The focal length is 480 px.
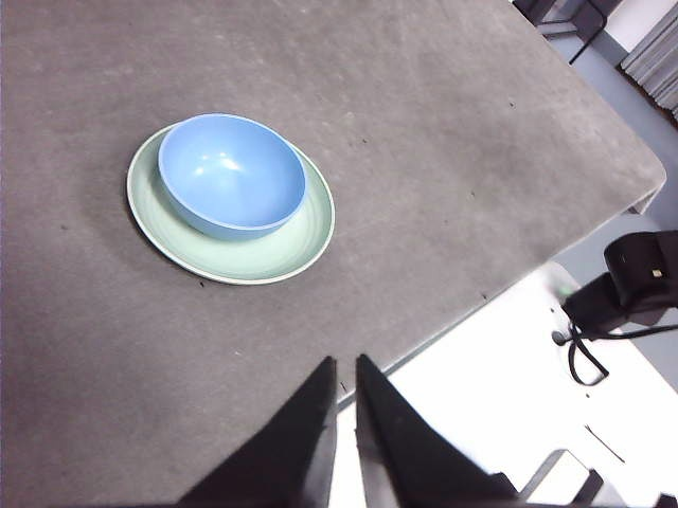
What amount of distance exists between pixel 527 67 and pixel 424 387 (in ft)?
2.318

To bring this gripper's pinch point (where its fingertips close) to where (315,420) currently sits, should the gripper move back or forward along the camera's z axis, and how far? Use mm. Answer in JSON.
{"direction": "back", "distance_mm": 34}

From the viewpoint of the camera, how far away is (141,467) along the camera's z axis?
344 mm

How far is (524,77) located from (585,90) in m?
0.162

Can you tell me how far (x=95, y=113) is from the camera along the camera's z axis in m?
0.487

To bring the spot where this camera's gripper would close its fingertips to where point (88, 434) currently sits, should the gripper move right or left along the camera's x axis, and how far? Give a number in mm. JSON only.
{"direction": "left", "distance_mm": 184}

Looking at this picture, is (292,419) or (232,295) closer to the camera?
(292,419)

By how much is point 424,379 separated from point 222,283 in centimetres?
21.5

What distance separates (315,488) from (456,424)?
40.6cm

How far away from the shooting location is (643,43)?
3040 millimetres

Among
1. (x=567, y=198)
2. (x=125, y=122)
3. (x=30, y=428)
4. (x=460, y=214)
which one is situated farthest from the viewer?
(x=567, y=198)

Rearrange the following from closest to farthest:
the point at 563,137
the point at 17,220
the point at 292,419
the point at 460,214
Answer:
the point at 292,419 < the point at 17,220 < the point at 460,214 < the point at 563,137

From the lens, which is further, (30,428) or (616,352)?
(616,352)

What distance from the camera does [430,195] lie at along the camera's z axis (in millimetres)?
616

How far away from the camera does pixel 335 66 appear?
0.682 m

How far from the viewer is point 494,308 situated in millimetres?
557

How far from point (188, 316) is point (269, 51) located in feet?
1.312

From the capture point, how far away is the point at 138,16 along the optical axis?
1.914 feet

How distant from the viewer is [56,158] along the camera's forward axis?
0.445 meters

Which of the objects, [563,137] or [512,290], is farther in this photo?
[563,137]

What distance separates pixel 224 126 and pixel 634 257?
454mm

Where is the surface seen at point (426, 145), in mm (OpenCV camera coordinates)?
(110, -152, 668)

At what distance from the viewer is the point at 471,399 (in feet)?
1.580

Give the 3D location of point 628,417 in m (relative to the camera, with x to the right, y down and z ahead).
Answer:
(0.319, 0.185, 0.547)

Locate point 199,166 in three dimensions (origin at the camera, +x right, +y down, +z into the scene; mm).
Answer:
(-148, -89, 485)

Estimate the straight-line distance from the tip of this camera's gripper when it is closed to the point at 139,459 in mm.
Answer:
293

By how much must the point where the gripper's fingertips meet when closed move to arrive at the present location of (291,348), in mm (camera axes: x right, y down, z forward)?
(-51, 56, 312)
